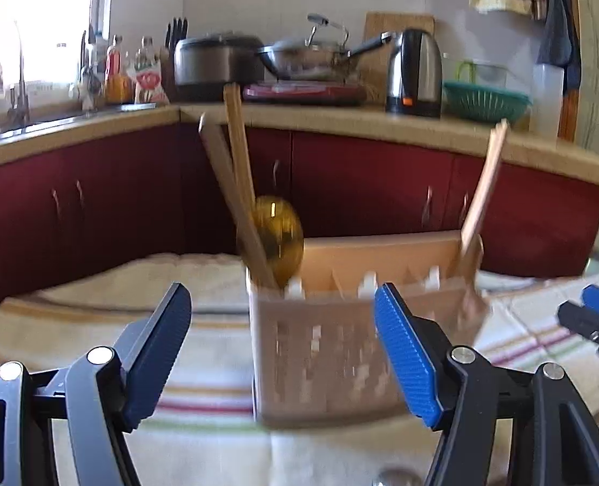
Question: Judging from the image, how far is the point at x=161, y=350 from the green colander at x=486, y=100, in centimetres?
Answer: The point at x=161, y=350 and the green colander at x=486, y=100 sit about 93.9 cm from each other.

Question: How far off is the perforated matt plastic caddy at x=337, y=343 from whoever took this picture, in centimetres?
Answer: Relative to the camera, the perforated matt plastic caddy at x=337, y=343 sits at a depth of 19.9 cm.

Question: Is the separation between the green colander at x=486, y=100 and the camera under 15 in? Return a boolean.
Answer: False

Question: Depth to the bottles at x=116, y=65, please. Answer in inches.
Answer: The camera sees the bottles at x=116, y=65 at a depth of 37.2 in.

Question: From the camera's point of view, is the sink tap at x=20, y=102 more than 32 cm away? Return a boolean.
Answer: True

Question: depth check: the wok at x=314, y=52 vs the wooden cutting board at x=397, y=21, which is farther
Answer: Depth comparison of the wok at x=314, y=52 and the wooden cutting board at x=397, y=21: the farther is the wooden cutting board.

